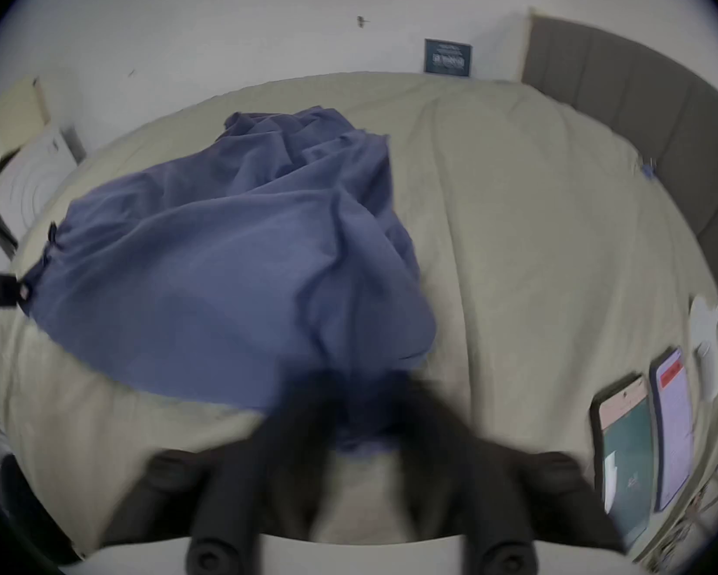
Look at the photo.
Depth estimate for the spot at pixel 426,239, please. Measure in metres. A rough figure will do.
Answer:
0.17
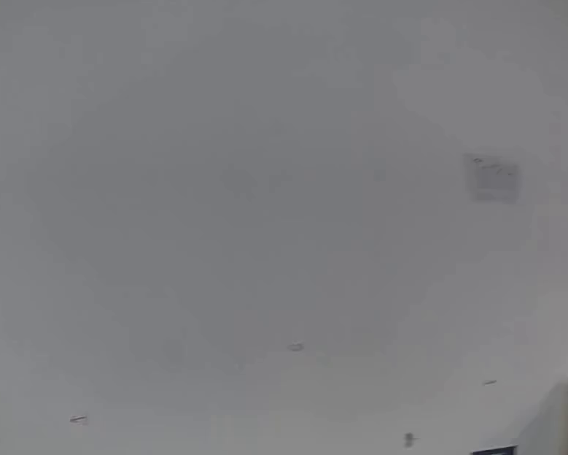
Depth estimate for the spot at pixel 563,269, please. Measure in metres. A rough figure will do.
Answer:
1.22
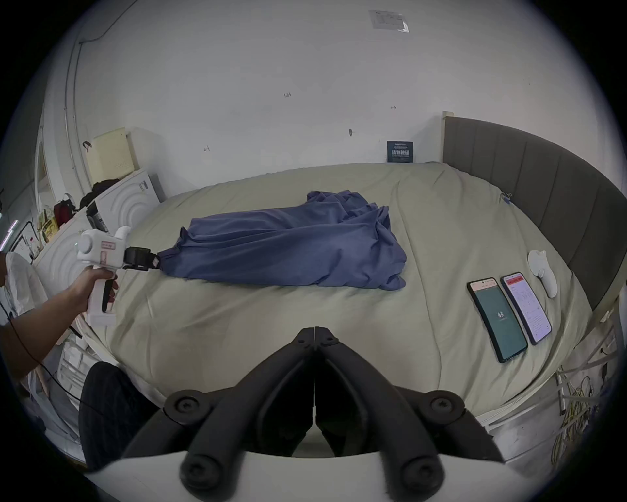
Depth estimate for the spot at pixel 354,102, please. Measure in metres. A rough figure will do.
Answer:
0.82
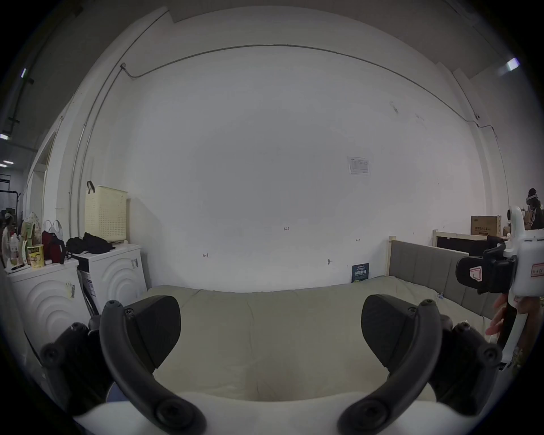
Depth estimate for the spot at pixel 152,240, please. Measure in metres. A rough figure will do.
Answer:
1.17
